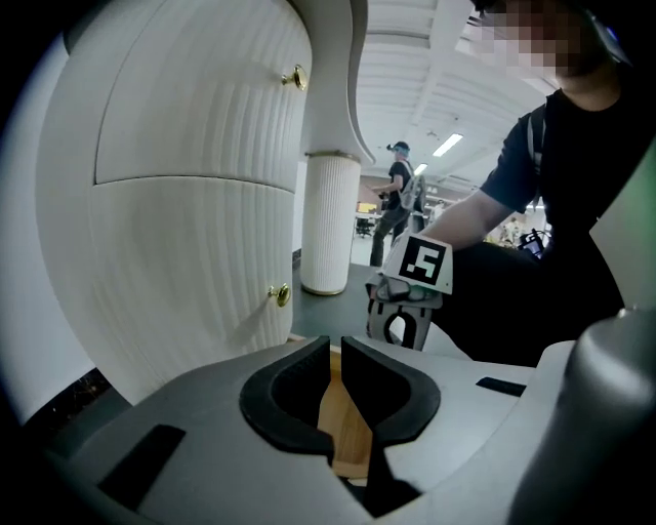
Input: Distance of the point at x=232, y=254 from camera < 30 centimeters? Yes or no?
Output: yes
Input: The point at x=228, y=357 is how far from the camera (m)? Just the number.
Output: 0.121
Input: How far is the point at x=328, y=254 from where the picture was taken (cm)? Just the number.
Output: 77.2
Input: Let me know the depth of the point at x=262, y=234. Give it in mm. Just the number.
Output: 143
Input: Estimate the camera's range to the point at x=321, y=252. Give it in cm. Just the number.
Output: 76.8
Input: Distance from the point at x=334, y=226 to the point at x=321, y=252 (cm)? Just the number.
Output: 14.7
